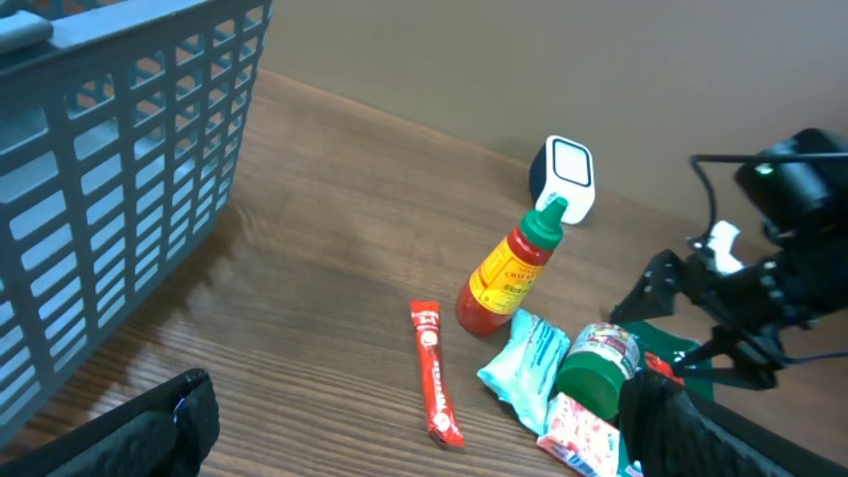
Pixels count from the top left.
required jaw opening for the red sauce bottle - 48 millimeters.
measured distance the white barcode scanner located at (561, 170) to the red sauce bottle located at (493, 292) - 333 millimeters.
